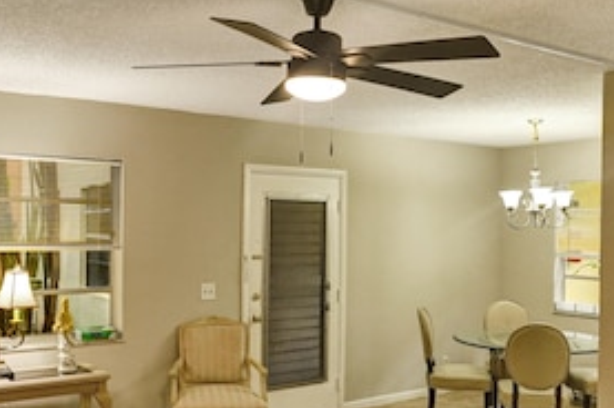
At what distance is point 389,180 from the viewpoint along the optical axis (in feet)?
21.2

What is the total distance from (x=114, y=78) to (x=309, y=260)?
253 centimetres

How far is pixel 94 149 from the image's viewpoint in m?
4.71

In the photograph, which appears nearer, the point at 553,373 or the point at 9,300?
the point at 9,300

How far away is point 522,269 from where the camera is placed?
284 inches

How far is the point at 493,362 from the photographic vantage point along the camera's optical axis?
5597mm

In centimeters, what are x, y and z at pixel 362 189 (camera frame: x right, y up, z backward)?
(48, 13, -625)

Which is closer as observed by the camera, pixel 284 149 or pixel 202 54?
pixel 202 54

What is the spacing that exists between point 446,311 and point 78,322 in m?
3.71

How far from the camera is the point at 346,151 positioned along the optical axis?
614 centimetres

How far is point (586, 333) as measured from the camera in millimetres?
6565

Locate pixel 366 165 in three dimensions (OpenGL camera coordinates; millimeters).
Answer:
(521, 348, -6278)

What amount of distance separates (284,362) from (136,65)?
9.90 ft

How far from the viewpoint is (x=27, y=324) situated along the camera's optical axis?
15.0 ft

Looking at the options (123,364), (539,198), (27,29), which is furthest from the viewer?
(539,198)

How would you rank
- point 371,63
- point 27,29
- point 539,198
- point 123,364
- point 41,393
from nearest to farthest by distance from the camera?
1. point 371,63
2. point 27,29
3. point 41,393
4. point 123,364
5. point 539,198

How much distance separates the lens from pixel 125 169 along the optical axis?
4858mm

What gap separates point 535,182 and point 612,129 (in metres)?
1.84

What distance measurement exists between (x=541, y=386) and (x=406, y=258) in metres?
1.96

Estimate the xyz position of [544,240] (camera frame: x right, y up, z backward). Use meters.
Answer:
(2.33, -0.37, -7.02)

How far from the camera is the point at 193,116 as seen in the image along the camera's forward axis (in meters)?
5.22

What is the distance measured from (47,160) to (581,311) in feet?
16.3

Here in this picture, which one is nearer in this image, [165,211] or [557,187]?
[165,211]
